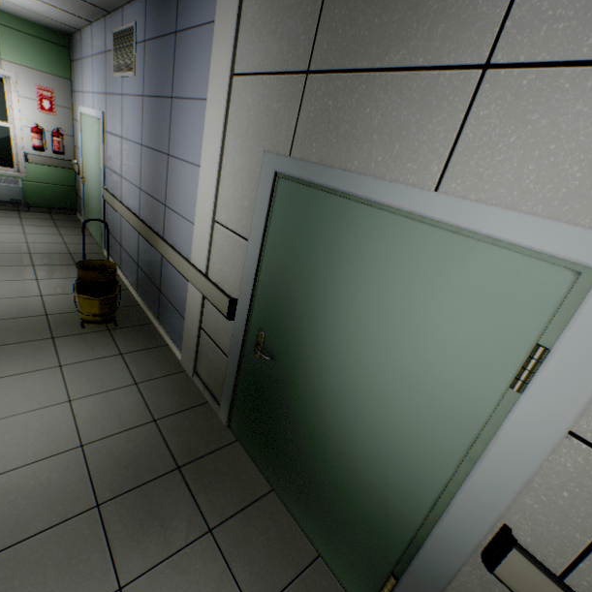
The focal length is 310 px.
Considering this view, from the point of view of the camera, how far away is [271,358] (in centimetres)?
205

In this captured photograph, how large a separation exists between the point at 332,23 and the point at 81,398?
312cm

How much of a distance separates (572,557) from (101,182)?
21.0ft

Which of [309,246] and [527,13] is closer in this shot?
[527,13]

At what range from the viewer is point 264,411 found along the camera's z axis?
2.23 meters

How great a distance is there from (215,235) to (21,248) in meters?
4.33

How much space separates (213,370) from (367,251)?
1.93 m

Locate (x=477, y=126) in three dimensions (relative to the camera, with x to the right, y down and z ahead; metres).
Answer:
(0.64, -0.59, 1.09)

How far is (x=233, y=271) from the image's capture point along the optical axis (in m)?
2.38

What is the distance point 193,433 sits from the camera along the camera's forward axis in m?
2.53

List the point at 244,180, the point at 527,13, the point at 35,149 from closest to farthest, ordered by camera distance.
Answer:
the point at 527,13 → the point at 244,180 → the point at 35,149

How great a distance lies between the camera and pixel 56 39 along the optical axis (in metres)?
5.74

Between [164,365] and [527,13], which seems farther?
[164,365]

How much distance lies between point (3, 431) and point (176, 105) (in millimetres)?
2919

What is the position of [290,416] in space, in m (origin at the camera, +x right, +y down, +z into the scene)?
(-0.04, 0.78, 2.01)

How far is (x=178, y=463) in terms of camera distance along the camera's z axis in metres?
2.27

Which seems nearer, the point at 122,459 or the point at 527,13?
the point at 527,13

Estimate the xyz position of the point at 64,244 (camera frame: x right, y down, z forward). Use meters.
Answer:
(-3.99, -0.88, 5.41)

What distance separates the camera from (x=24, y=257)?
4653mm

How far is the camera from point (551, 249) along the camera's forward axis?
0.95m

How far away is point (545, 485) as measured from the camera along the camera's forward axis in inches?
40.5

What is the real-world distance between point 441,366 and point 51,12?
22.3 ft

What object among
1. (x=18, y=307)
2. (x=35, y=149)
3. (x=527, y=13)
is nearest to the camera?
(x=527, y=13)
